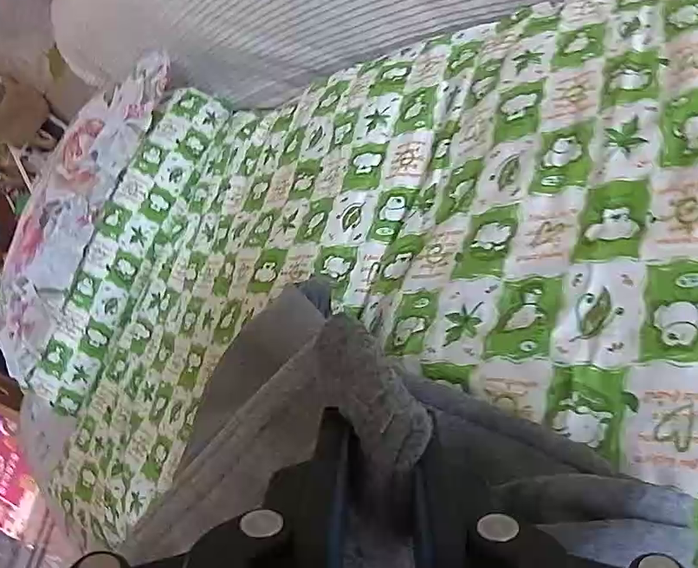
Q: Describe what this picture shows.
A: Grey fabric is bunched up over a green and white checked sheet printed with animals and leaves, with floral fabric along the left side and pale striped fabric at the top.
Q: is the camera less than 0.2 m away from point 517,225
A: no
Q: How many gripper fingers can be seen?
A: Two gripper fingers can be seen.
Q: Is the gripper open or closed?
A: Closed on some fabric
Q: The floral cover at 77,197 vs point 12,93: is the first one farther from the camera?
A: no
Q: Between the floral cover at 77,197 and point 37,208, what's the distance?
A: 0.064 m
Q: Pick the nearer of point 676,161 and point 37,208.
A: point 676,161
